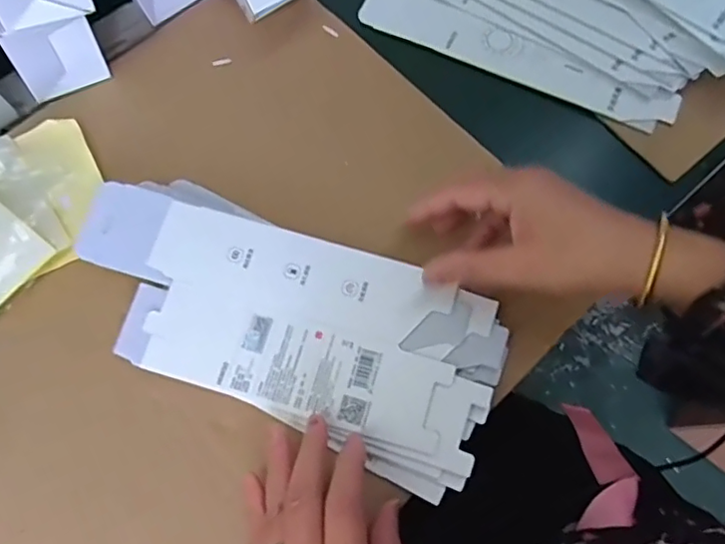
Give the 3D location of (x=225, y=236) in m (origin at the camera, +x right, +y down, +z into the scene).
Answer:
(-0.097, -0.026, 0.405)

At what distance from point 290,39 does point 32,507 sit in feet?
1.308

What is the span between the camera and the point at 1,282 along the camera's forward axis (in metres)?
0.398

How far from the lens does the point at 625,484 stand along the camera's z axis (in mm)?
416

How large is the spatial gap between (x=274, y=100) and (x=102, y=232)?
17.4 cm

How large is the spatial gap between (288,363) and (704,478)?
105.2 cm

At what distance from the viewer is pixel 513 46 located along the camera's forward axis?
0.482m

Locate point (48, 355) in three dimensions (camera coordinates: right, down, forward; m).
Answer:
(-0.220, 0.059, 0.403)

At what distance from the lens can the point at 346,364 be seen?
1.261 feet

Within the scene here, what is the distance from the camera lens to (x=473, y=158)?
45.2 centimetres

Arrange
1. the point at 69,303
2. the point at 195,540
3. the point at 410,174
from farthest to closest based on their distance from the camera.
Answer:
the point at 410,174 → the point at 69,303 → the point at 195,540

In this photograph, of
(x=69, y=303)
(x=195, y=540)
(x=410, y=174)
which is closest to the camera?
(x=195, y=540)

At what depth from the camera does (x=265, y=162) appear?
0.476 meters

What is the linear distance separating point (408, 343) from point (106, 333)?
0.713 feet

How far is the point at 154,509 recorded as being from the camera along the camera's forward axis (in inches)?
14.84

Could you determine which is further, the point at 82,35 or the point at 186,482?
the point at 82,35

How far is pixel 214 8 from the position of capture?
18.97 inches

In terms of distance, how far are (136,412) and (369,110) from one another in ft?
0.950

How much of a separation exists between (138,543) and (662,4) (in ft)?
1.844

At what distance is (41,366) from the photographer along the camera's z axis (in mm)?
400

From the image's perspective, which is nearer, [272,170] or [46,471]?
[46,471]

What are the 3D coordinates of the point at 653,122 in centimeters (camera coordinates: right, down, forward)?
(24.1, -12.4, 46.2)

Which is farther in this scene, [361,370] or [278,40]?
[278,40]
